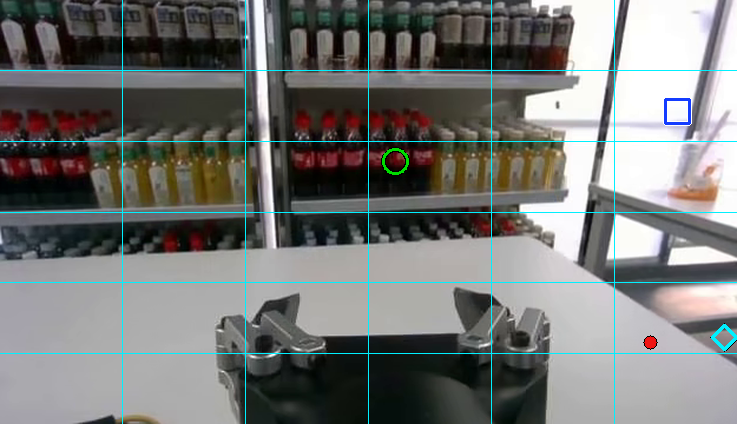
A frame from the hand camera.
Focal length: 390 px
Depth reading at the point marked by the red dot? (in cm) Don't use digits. forty centimetres
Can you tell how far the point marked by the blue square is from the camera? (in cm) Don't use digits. one hundred ninety-six centimetres
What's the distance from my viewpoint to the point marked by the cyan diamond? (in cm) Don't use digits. one hundred fifty-eight centimetres
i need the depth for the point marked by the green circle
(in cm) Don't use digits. one hundred seventeen centimetres
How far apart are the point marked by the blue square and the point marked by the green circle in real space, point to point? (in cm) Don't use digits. one hundred seventy-three centimetres
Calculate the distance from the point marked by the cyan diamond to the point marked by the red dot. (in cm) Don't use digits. one hundred seventy-one centimetres
